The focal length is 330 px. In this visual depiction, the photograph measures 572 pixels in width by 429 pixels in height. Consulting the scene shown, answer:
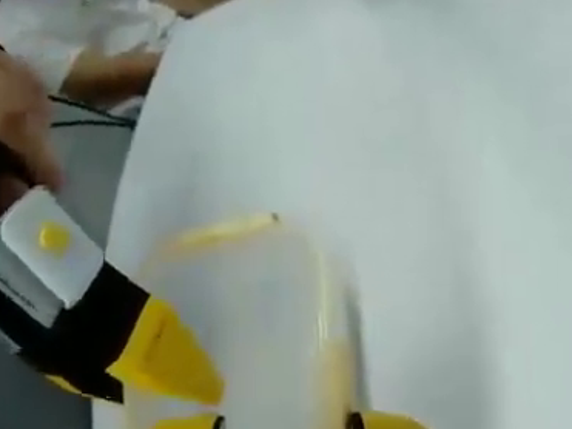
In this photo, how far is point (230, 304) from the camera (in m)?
0.225

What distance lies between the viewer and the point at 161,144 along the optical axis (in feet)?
1.120

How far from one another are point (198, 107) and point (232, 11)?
23.3 cm

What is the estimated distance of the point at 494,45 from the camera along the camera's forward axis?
24.6 cm

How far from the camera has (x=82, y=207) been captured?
0.334 metres

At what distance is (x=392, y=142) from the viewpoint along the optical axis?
0.235 metres

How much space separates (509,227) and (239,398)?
21.3 centimetres

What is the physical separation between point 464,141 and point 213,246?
0.210 meters

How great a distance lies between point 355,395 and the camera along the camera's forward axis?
168mm

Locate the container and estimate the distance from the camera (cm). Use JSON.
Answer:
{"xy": [264, 389], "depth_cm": 18.9}

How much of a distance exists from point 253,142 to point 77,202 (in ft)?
0.742

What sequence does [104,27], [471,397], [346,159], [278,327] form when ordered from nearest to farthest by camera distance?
[471,397], [278,327], [346,159], [104,27]

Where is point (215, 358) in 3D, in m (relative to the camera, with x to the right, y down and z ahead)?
(-0.051, 0.101, 0.210)

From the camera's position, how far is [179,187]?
0.297 meters

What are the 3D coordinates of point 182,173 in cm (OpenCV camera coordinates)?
(-9.9, -4.1, 30.4)

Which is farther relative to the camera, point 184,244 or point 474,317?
point 184,244

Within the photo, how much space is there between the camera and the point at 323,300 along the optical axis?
202 millimetres

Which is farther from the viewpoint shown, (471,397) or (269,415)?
(269,415)
